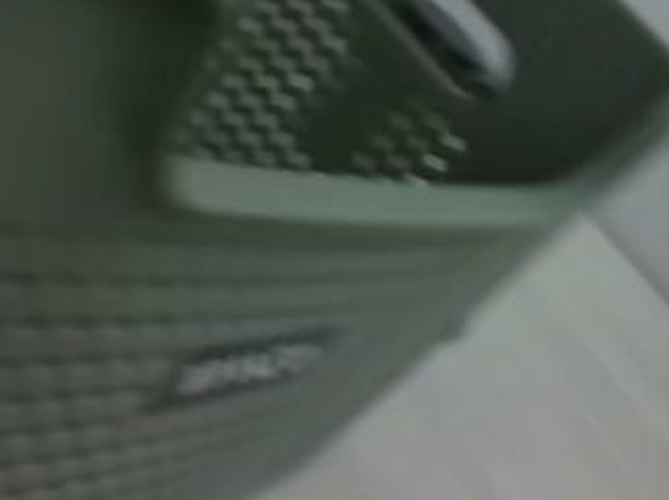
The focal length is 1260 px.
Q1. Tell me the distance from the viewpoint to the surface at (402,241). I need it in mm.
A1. ~278mm

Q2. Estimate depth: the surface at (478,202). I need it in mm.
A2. ~281mm

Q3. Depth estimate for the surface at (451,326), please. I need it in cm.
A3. ~39cm

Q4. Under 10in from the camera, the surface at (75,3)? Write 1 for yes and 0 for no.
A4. 1

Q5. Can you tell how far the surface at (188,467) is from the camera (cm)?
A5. ~31cm

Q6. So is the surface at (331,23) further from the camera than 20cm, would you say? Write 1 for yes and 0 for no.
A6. 1

